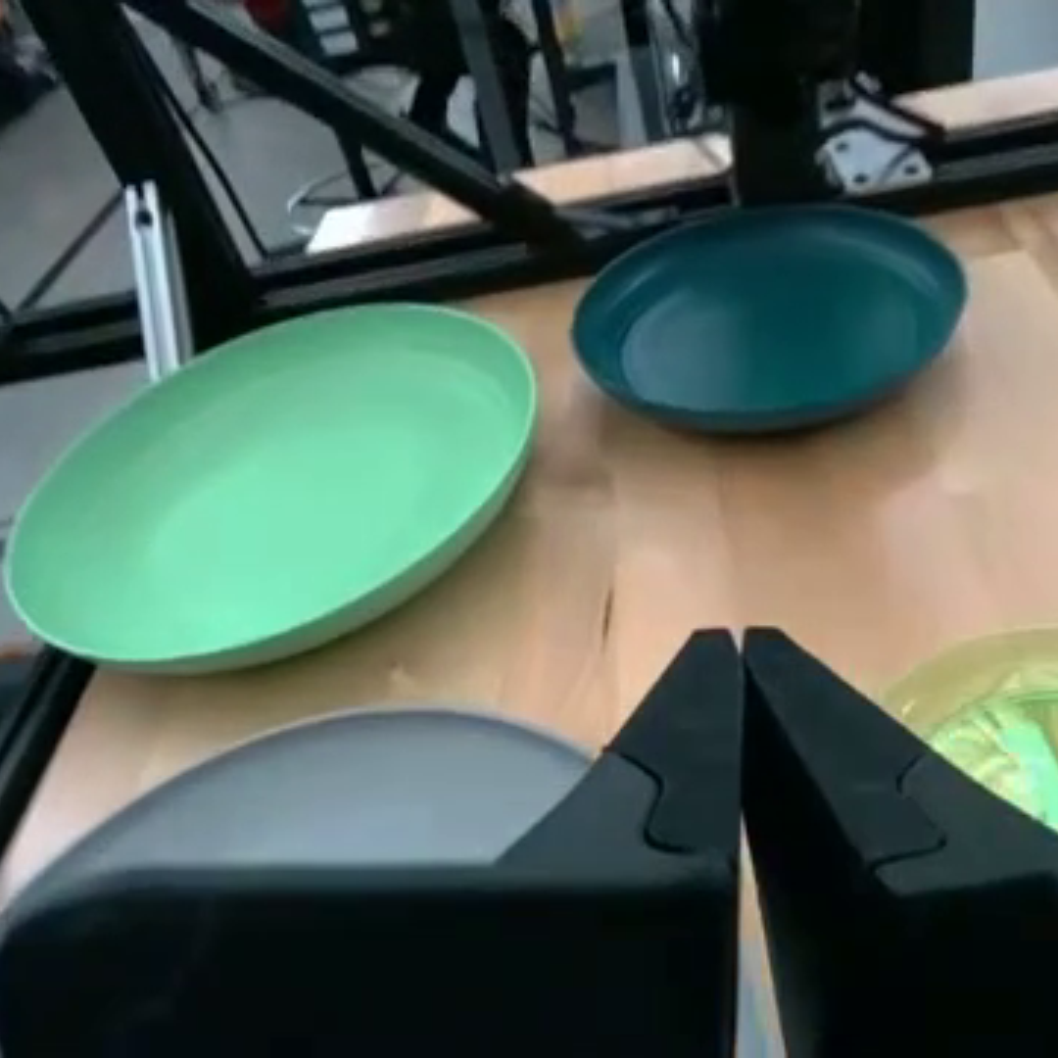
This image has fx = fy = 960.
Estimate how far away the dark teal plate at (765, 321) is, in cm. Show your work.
Real size ≈ 19.1 cm
Edges: (574, 318), (956, 318)
Size in pixels = 956 - 574 = 382 px
Depth = focal length * real size / size in pixels = 960 * 19.1 / 382 = 48.0 cm
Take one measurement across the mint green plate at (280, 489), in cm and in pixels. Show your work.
Real size ≈ 24.7 cm
Edges: (38, 635), (522, 350)
Size in pixels = sqrt((522 - 38)^2 + (635 - 350)^2) = 562 px
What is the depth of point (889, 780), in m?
0.071
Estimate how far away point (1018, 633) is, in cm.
33.9
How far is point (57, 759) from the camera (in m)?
0.382
